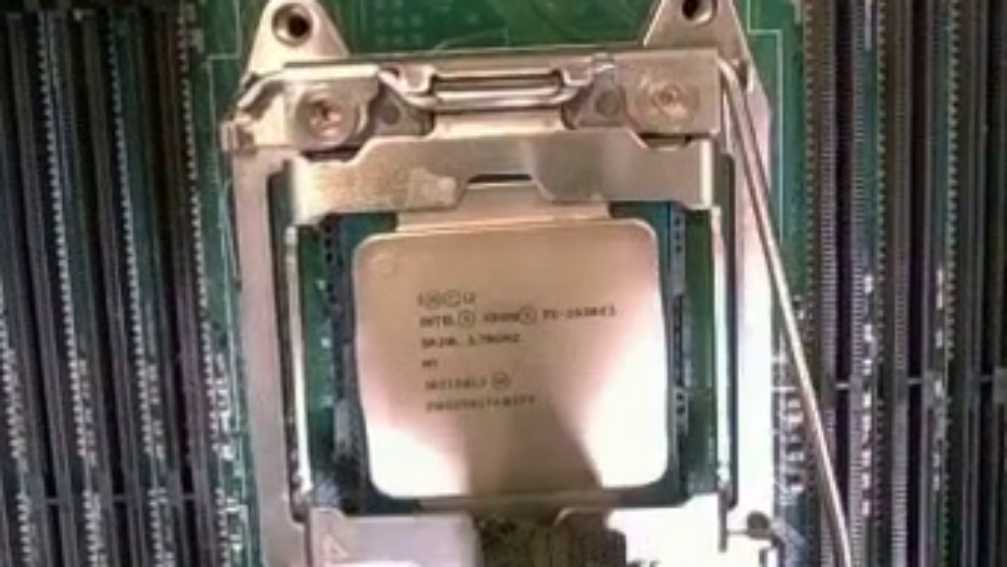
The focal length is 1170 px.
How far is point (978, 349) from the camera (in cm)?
16.5
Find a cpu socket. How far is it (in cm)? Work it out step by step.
Location: (503, 279)
Edges: (240, 317), (769, 307)
Span in pixels = sqrt((769 - 240)**2 + (317 - 307)**2) = 529 px
Actual span ~ 7.6 cm
Distance from the camera = focal length * actual span / span in pixels = 1170 * 7.6 / 529 = 16.8 cm
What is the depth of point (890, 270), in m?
0.164
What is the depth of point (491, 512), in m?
0.166
